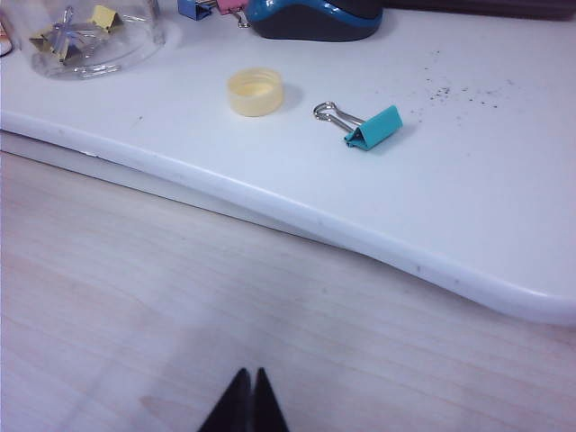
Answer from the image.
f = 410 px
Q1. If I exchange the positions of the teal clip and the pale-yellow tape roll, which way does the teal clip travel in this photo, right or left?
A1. Left.

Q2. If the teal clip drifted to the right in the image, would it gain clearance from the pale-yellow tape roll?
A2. Yes.

